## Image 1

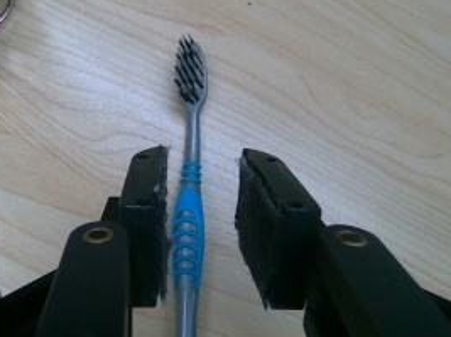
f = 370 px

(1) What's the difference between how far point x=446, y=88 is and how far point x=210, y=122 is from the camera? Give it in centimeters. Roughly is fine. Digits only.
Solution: 3
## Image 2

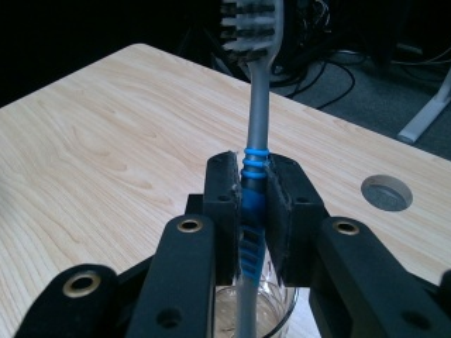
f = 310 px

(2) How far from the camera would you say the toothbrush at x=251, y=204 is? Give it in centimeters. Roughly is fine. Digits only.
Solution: 10
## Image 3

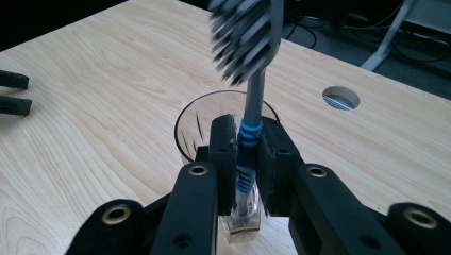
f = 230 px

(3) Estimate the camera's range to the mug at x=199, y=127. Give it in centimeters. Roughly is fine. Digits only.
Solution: 21
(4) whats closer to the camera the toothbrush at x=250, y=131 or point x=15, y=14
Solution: toothbrush at x=250, y=131
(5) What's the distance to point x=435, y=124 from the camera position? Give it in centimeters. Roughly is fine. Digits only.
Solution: 29
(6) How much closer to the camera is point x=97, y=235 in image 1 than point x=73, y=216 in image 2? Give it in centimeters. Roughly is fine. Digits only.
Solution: 27
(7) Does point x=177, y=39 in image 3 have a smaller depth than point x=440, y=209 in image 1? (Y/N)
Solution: N
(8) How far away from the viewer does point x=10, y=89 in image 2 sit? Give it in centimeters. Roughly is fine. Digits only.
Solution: 82
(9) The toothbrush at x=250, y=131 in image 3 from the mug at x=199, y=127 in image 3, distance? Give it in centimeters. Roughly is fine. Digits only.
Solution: 12
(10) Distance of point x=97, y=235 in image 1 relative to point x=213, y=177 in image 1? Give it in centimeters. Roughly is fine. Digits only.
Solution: 9
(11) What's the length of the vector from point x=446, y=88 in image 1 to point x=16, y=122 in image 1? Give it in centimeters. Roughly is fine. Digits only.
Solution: 21
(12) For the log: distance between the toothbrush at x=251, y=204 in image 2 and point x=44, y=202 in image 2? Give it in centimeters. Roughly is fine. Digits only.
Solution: 34
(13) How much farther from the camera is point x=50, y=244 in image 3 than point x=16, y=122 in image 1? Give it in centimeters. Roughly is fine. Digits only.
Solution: 7
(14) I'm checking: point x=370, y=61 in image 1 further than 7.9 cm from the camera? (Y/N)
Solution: Y
